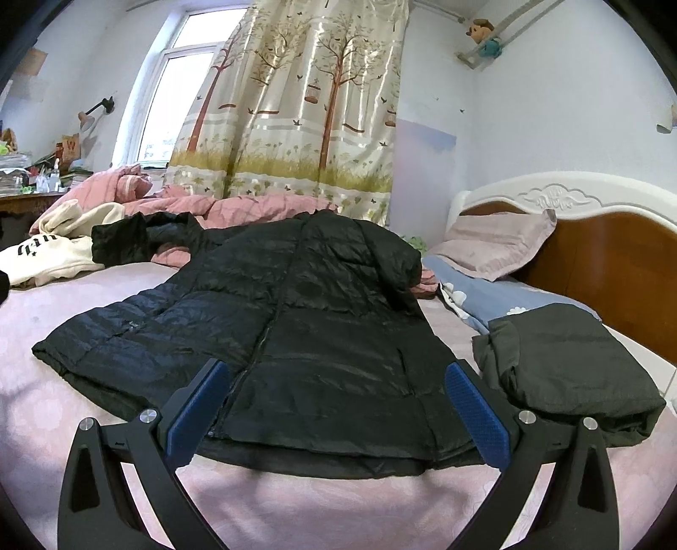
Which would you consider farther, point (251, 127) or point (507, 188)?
point (251, 127)

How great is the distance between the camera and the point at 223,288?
43.3cm

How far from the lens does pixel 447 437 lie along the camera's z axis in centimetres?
17.3

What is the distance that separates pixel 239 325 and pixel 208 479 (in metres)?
0.220

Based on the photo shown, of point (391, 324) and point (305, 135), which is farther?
point (305, 135)

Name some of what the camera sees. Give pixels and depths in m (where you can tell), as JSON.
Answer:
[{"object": "headboard", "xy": [614, 262]}, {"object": "folded dark garment", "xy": [563, 368]}, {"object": "large black quilted jacket", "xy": [296, 322], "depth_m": 0.357}]

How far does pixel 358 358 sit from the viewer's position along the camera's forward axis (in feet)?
0.947

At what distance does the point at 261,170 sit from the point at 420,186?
0.849 metres

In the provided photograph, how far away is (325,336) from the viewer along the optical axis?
328 millimetres

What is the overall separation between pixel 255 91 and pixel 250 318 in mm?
1324

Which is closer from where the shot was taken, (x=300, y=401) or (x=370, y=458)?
(x=370, y=458)

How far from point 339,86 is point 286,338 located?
4.494 ft

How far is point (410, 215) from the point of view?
4.476 feet

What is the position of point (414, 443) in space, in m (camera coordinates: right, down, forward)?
(0.058, 0.121, 0.165)

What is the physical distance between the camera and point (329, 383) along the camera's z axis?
0.237m

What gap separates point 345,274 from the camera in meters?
0.492

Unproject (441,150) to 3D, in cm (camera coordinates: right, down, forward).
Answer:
(60.2, -77.8, 128.3)

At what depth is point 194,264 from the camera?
49.0cm
